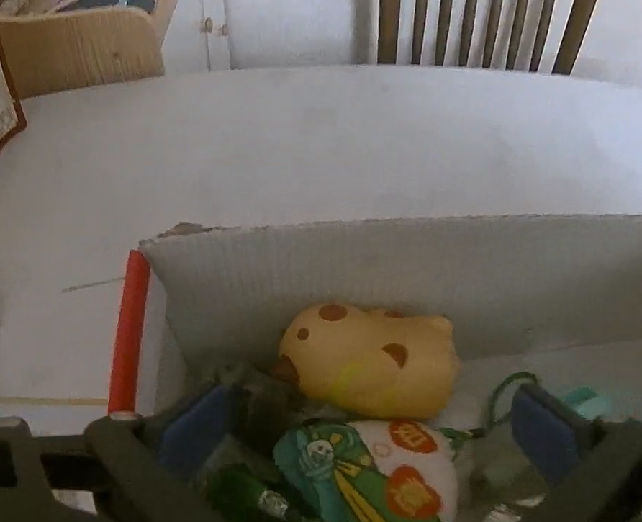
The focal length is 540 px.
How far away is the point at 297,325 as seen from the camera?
222 mm

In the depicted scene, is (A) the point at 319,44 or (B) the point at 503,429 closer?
(B) the point at 503,429

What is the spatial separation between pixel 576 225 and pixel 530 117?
25.4 cm

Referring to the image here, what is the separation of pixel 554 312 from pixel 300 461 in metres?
0.148

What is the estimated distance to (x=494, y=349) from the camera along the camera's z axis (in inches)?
10.94

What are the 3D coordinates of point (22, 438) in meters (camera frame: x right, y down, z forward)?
(-0.057, 0.033, 0.086)

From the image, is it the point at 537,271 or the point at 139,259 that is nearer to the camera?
the point at 139,259

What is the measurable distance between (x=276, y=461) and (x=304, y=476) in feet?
0.060

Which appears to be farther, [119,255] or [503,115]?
[503,115]

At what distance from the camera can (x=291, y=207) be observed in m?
0.362

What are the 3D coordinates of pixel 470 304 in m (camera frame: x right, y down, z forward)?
(0.070, 0.020, 0.245)

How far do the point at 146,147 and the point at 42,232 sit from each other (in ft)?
0.352

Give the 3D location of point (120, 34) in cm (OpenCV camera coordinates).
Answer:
(-19.0, -20.9, 44.5)

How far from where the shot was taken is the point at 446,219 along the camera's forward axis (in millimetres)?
207

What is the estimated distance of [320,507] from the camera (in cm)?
18.9

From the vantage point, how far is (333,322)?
217 millimetres

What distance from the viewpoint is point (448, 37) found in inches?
39.13

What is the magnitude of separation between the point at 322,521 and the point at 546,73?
1121mm

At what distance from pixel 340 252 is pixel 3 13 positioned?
0.549 m

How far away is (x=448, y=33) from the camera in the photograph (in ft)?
3.341

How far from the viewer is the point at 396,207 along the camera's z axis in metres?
0.362

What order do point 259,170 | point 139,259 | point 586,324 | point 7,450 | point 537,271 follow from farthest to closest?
point 259,170, point 586,324, point 537,271, point 139,259, point 7,450

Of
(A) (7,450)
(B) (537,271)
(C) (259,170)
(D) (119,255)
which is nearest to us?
(A) (7,450)
